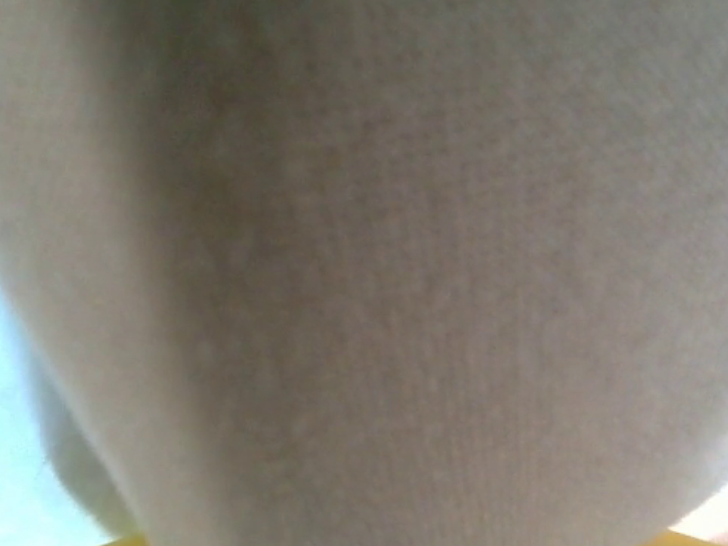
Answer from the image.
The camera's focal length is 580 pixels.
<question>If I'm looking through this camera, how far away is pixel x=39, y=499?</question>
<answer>7.0 centimeters</answer>
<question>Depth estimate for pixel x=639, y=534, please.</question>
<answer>6.7 centimeters</answer>
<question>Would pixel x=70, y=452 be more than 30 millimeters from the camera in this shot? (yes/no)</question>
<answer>Yes</answer>
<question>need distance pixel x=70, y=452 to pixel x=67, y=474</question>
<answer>0.4 centimeters</answer>
